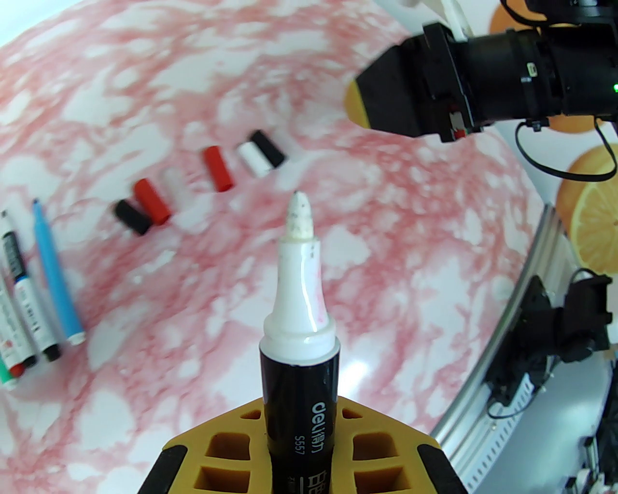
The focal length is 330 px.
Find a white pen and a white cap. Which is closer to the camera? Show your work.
White pen: at (299, 345), depth ≈ 5.3 cm
White cap: at (175, 185), depth ≈ 24.5 cm
Depths: 5.3 < 24.5
Closer: white pen
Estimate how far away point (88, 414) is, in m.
0.175
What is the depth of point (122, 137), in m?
0.243
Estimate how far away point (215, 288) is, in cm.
23.9
